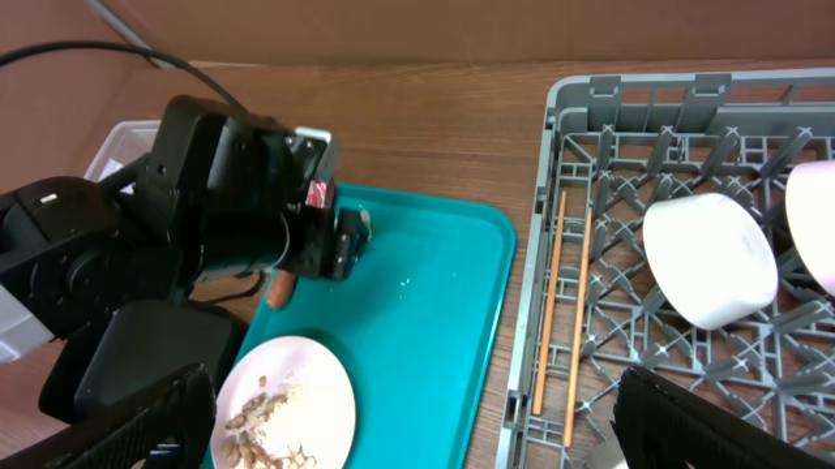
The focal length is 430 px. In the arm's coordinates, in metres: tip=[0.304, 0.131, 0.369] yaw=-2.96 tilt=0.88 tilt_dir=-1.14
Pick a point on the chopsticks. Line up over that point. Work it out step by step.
Chopsticks: pixel (549, 300)
Spot straight below the gripper: (513, 411)
Error right in the picture: about 0.042 m
Error up in the picture: about 0.107 m
Picture right, in the arm's axes = (cos(yaw), sin(yaw)) = (cos(-2.96), sin(-2.96)) = (-0.984, -0.181)
Picture up, in the arm's axes = (-sin(yaw), cos(yaw)) = (0.181, -0.984)
Move = error right * picture right + error up * picture up = 0.042 * (-0.984, -0.181) + 0.107 * (0.181, -0.984) = (-0.022, -0.113) m
New position = tip + move = (0.304, 0.131) + (-0.022, -0.113) = (0.282, 0.018) m
Length of the move = sqrt((-0.022)^2 + (-0.113)^2) = 0.115 m
Already lined up (within 0.02 m)? 0.115 >= 0.02, so no
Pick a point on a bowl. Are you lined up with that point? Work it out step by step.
Bowl: pixel (713, 261)
Spot straight below the gripper: (513, 411)
Error right in the picture: about 0.163 m
Error up in the picture: about 0.106 m
Picture right, in the arm's axes = (cos(yaw), sin(yaw)) = (cos(-2.96), sin(-2.96)) = (-0.984, -0.181)
Picture up, in the arm's axes = (-sin(yaw), cos(yaw)) = (0.181, -0.984)
Move = error right * picture right + error up * picture up = 0.163 * (-0.984, -0.181) + 0.106 * (0.181, -0.984) = (-0.141, -0.134) m
New position = tip + move = (0.304, 0.131) + (-0.141, -0.134) = (0.163, -0.003) m
Length of the move = sqrt((-0.141)^2 + (-0.134)^2) = 0.195 m
Lined up (within 0.02 m)? 0.195 >= 0.02, so no
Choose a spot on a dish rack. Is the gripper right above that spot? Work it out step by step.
Dish rack: pixel (654, 89)
Spot straight below the gripper: (513, 411)
Error right in the picture: about 0.166 m
Error up in the picture: about 0.299 m
Picture right, in the arm's axes = (cos(yaw), sin(yaw)) = (cos(-2.96), sin(-2.96)) = (-0.984, -0.181)
Picture up, in the arm's axes = (-sin(yaw), cos(yaw)) = (0.181, -0.984)
Move = error right * picture right + error up * picture up = 0.166 * (-0.984, -0.181) + 0.299 * (0.181, -0.984) = (-0.109, -0.324) m
New position = tip + move = (0.304, 0.131) + (-0.109, -0.324) = (0.195, -0.193) m
Length of the move = sqrt((-0.109)^2 + (-0.324)^2) = 0.342 m
Lined up (within 0.02 m)? 0.342 >= 0.02, so no
